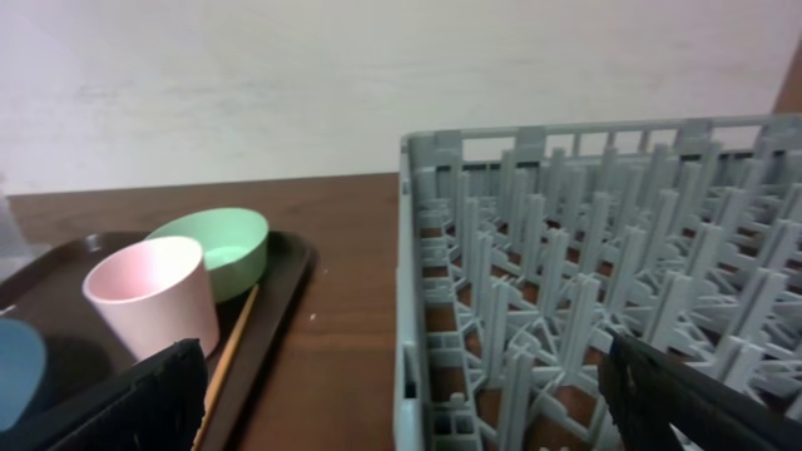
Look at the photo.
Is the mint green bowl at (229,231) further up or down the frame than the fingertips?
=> up
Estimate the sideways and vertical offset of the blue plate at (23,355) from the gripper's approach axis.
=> 271 mm left, 136 mm down
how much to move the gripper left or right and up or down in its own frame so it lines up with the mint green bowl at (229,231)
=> 182 mm left, 116 mm down
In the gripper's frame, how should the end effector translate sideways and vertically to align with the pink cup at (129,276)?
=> 200 mm left, 89 mm down
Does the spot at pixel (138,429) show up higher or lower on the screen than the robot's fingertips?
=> lower
